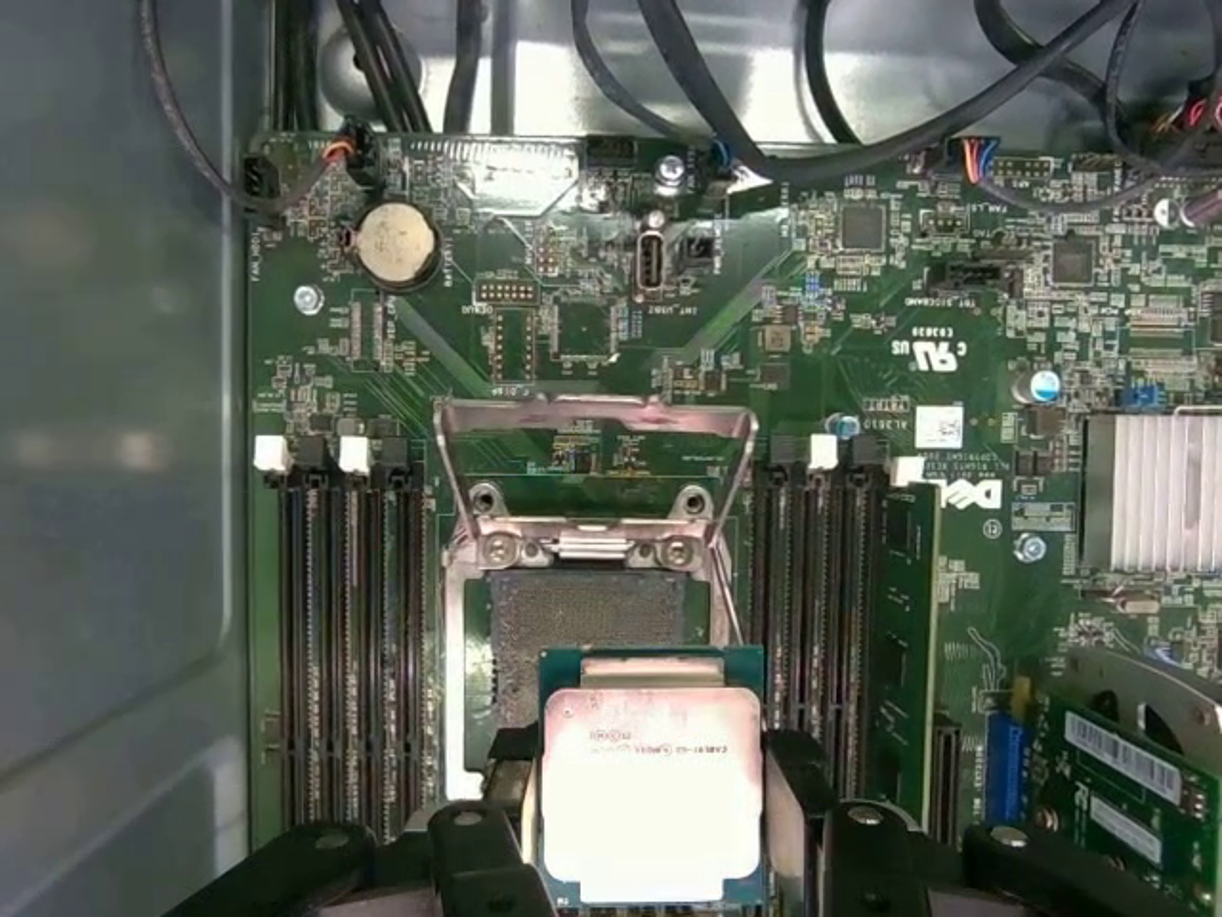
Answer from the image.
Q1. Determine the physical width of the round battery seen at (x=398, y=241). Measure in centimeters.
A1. Best guess: 2.0 cm.

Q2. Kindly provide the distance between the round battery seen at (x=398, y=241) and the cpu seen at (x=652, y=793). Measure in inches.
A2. Straight line: 5.7 in.

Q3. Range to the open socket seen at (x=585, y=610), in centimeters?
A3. 19.9 cm from the camera.

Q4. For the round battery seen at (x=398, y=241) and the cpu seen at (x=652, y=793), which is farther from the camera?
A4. The round battery.

